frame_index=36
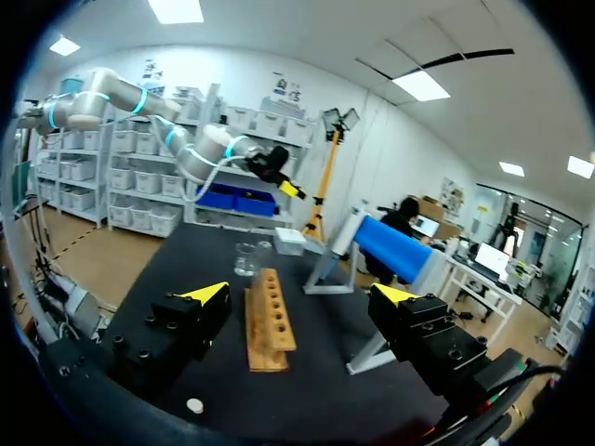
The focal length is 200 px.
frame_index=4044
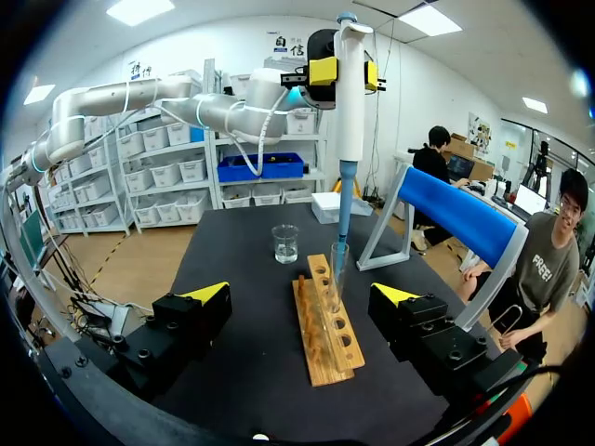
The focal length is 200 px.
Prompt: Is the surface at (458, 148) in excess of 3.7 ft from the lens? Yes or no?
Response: yes

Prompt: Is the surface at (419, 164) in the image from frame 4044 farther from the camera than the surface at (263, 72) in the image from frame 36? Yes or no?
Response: no

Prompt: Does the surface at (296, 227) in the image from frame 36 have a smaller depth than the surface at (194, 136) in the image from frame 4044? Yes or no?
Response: no

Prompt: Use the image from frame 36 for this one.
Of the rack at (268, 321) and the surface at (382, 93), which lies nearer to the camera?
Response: the rack at (268, 321)

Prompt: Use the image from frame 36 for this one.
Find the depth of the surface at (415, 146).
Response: approx. 9.8 ft

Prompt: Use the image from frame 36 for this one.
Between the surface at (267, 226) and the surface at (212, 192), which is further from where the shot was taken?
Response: the surface at (267, 226)

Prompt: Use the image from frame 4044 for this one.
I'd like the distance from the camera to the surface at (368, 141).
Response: approx. 8.0 ft

